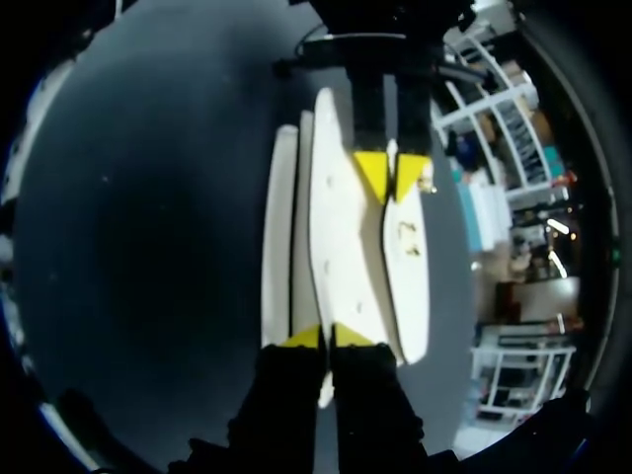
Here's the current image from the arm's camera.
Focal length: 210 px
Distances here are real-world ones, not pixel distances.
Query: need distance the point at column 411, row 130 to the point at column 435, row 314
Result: The distance of the point at column 411, row 130 from the point at column 435, row 314 is about 259 millimeters.
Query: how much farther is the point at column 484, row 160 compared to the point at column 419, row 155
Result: The point at column 484, row 160 sits deeper in the scene than the point at column 419, row 155, by 1917 millimeters.
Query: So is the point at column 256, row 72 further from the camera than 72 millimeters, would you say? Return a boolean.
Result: true
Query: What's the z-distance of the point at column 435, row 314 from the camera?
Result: By my estimate, the point at column 435, row 314 is 269 millimeters from the camera.
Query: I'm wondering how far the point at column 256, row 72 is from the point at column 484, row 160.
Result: The distance separating the point at column 484, row 160 and the point at column 256, row 72 is roughly 3033 millimeters.
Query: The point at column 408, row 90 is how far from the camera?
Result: The distance from the camera to the point at column 408, row 90 comes out to 97 millimeters.
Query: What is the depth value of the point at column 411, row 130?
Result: The point at column 411, row 130 sits 111 millimeters from the camera.
